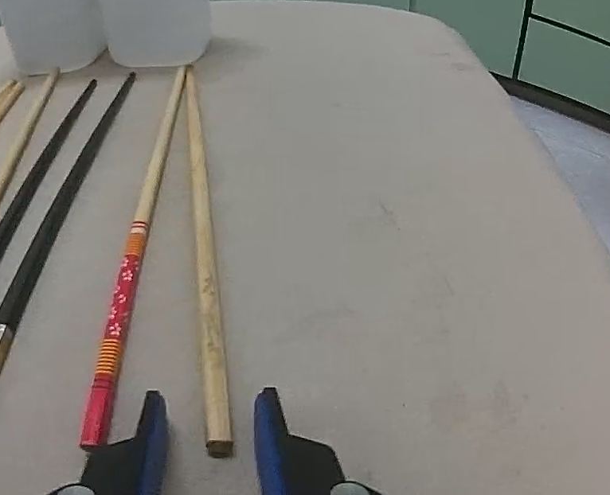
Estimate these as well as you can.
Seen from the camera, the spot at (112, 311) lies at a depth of 14.4 centimetres.
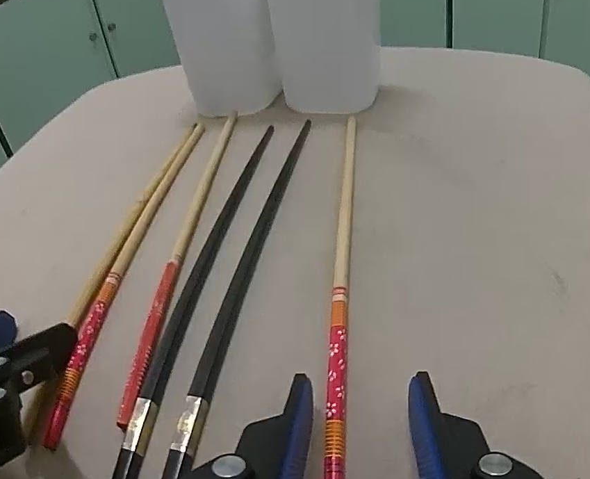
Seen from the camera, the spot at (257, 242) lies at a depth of 19.4 centimetres.
